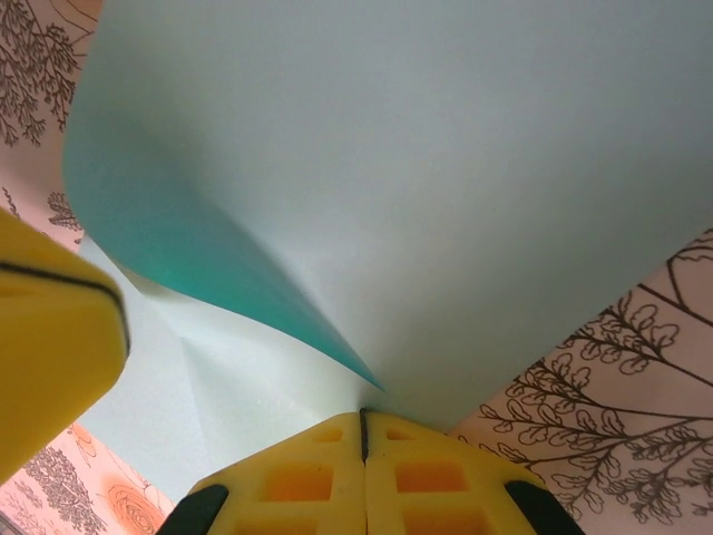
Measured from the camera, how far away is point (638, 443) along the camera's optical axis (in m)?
0.07

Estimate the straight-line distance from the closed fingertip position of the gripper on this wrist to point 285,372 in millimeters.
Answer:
22

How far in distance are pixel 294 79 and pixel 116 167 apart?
2.05 inches

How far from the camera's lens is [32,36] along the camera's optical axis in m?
0.09

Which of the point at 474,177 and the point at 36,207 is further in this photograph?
the point at 36,207

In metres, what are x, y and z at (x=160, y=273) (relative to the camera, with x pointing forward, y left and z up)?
(0.100, 0.046, -0.001)

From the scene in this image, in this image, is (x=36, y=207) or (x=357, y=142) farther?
(x=36, y=207)

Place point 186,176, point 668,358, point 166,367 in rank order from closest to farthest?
point 668,358, point 186,176, point 166,367

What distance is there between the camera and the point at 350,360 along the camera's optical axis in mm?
88

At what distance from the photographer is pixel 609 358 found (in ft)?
0.21

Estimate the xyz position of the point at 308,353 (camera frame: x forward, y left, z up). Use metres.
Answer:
(0.092, 0.011, -0.018)

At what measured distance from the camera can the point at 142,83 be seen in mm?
85

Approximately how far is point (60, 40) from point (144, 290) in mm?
56

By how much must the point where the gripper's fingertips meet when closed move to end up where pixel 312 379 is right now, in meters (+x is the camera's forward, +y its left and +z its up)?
(0.001, 0.011, 0.011)

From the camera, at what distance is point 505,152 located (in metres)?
0.06

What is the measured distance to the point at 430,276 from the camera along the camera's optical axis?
7.3 centimetres

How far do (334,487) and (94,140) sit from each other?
90 millimetres

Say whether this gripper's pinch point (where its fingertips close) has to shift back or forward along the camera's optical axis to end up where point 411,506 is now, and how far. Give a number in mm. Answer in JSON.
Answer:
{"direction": "back", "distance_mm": 36}

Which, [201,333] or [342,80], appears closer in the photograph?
[342,80]

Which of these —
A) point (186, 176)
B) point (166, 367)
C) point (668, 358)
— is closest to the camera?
point (668, 358)

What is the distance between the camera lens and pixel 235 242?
0.294 ft

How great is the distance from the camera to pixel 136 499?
16.4 centimetres

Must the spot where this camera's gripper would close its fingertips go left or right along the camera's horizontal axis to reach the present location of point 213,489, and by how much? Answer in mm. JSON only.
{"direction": "left", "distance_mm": 22}

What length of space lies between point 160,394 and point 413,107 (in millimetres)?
109

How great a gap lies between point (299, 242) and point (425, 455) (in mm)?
43

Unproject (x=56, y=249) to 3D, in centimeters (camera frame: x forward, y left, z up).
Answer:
(7.3, 5.2, 0.3)
